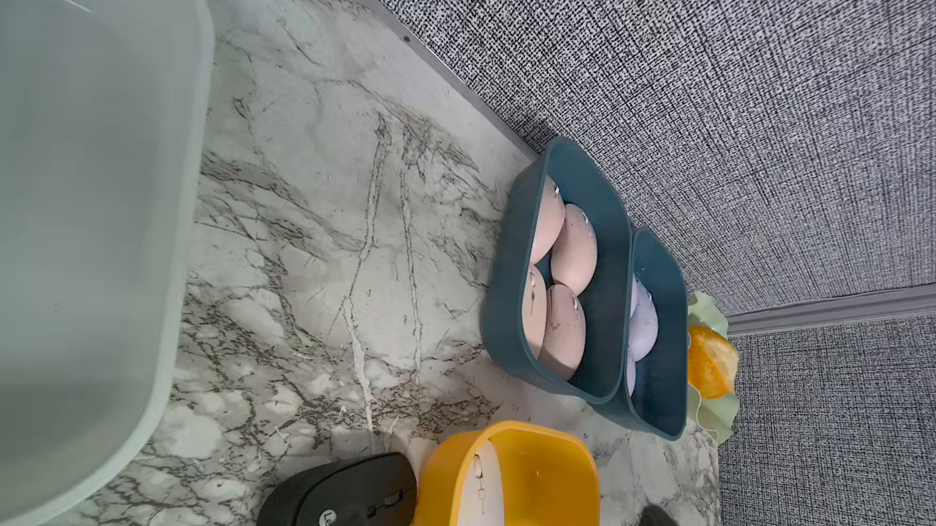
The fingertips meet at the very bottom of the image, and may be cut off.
Q1. how to center the jaws on the translucent white tub at (88, 62)? left or right, up or down, how much
(A) right: 210 mm, then down: 113 mm (B) left: 210 mm, then down: 113 mm (C) right: 210 mm, then up: 113 mm (D) left: 210 mm, then up: 113 mm
A1. (D)

Q2. How far should the end effector advance along its axis to be level with the black mouse at (371, 483)?
(A) 66 mm (B) 99 mm (C) 44 mm (D) 30 mm
A2. (B)

Q3. if the hand moves 300 mm straight ahead, does it still fall short of the translucent white tub at (88, 62)
(A) Yes (B) No
A3. (B)

Q4. side-to-side offset of the black mouse at (371, 483) from fingertips
(A) left: 79 mm (B) right: 79 mm
A4. (A)

